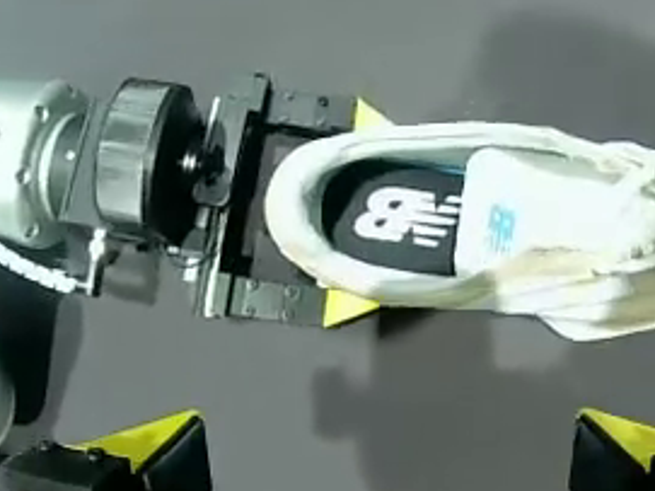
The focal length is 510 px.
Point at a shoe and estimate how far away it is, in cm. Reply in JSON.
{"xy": [590, 238], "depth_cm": 20.6}
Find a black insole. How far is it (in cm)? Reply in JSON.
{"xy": [387, 211], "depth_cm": 27.0}
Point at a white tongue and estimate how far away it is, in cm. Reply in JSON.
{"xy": [528, 201], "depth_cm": 21.0}
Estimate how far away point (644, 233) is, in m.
0.21
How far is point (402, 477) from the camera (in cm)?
30.0
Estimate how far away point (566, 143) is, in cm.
21.5
